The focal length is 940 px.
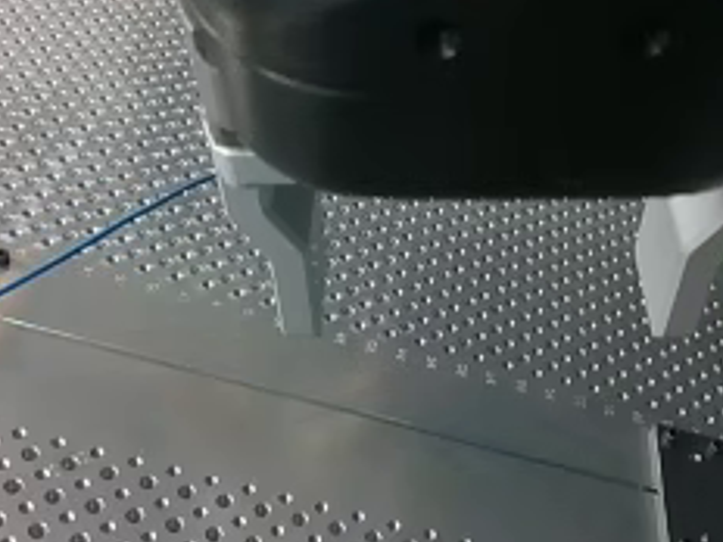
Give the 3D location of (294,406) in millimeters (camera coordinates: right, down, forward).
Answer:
(-39, 78, 548)

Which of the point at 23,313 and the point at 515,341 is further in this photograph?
the point at 515,341

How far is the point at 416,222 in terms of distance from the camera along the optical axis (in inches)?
27.39

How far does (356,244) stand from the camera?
0.663 meters

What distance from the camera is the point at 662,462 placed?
57.4 centimetres

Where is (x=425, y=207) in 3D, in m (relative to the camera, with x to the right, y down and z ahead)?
(0.048, -0.048, 0.712)

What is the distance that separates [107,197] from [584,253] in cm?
34.8

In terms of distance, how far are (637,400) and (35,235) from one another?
39.8 cm

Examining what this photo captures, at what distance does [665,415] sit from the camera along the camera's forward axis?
0.609m

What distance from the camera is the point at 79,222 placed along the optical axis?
617mm

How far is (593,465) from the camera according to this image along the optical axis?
0.566m

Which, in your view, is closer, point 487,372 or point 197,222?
point 487,372

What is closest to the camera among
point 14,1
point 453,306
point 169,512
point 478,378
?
point 169,512

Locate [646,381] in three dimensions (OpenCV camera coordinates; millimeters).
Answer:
(193, 75, 630)

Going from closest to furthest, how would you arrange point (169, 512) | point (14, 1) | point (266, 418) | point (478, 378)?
point (169, 512) < point (266, 418) < point (478, 378) < point (14, 1)

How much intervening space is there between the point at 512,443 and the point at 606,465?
6.0 centimetres

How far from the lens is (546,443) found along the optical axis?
57.1cm

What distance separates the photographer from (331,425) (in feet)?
1.785

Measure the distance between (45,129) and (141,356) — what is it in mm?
216

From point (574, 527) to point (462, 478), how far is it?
0.227 ft

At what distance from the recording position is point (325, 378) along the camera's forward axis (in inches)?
22.39

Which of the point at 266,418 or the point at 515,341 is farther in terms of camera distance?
the point at 515,341

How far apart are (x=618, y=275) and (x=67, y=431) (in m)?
0.409
